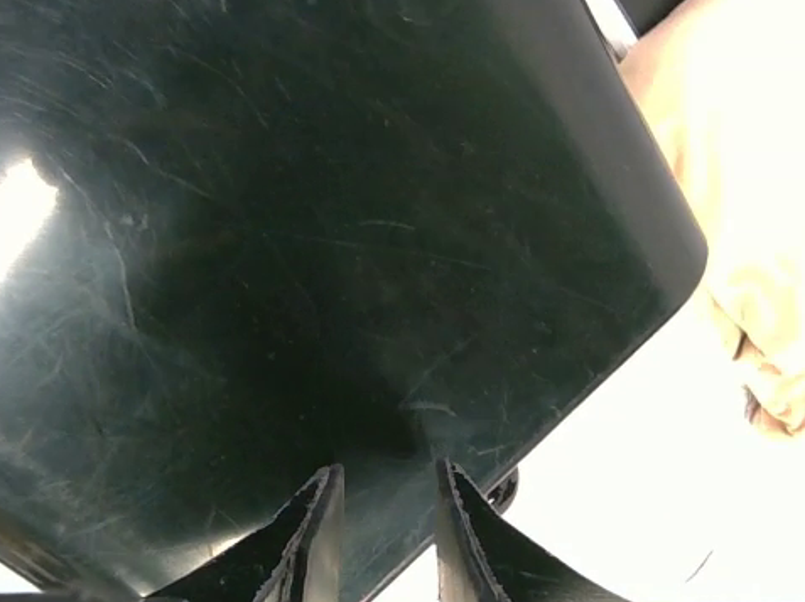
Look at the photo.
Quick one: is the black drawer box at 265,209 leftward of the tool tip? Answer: yes
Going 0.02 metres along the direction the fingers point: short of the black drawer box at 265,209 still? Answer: yes
